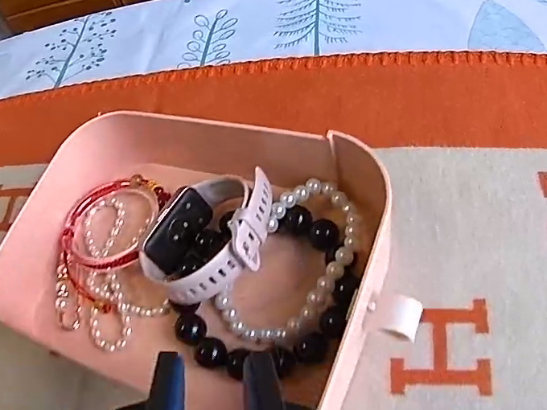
> If this photo were rotated a quarter turn clockwise, which part would the pink-strapped watch end up in, bottom or top?
A. top B. bottom
A
> Hooking the pink-strapped watch and towing it rightward across the picture would take it which way, toward the centre or away from the centre?
A. away from the centre B. toward the centre
B
